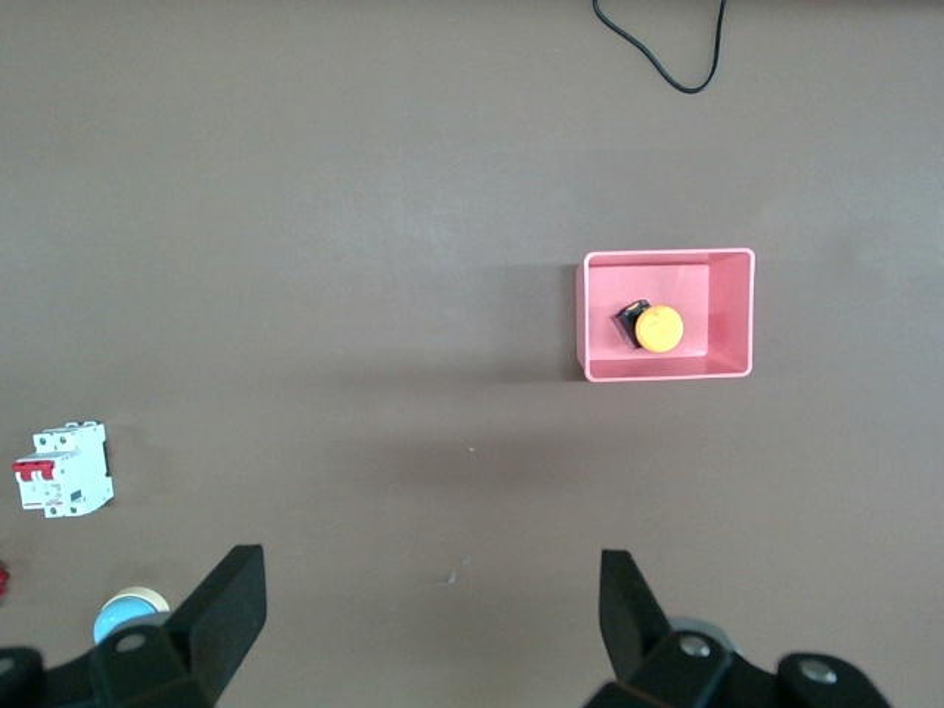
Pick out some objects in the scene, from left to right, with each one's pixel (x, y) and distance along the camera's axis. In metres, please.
red object: [24, 469]; 0.475 m
white circuit breaker: [67, 474]; 0.490 m
yellow push button: [660, 329]; 0.469 m
pink plastic box: [713, 289]; 0.537 m

